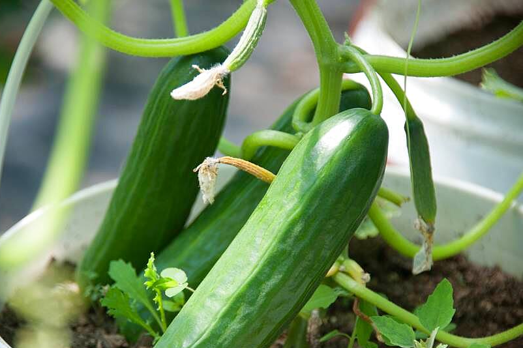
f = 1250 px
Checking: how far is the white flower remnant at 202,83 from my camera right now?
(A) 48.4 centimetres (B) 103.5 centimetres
A
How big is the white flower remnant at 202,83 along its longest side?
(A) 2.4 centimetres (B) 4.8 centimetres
A
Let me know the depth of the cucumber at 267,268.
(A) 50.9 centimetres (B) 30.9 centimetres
A
